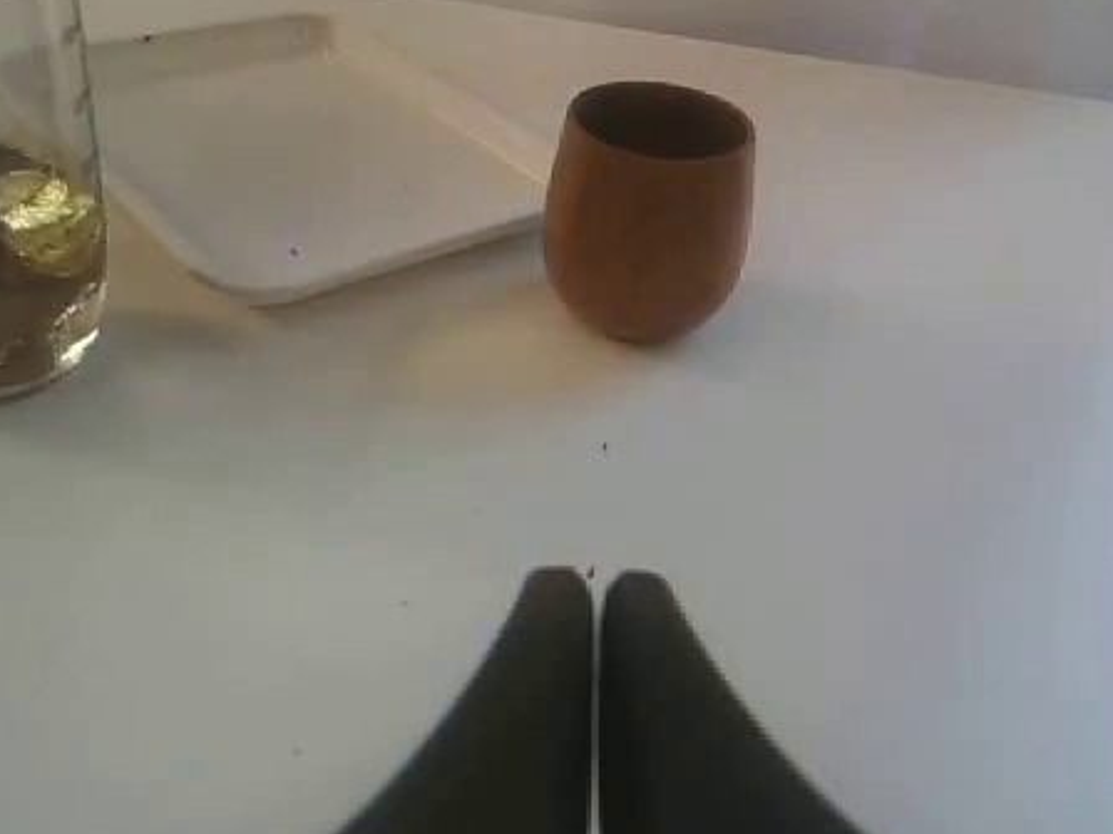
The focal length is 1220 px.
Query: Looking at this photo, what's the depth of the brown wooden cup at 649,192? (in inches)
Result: 15.7 in
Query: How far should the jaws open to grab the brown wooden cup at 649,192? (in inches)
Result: 2.8 in
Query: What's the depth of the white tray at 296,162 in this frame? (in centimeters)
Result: 53.2 cm
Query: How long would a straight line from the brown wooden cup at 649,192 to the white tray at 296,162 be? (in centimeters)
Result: 20.1 cm
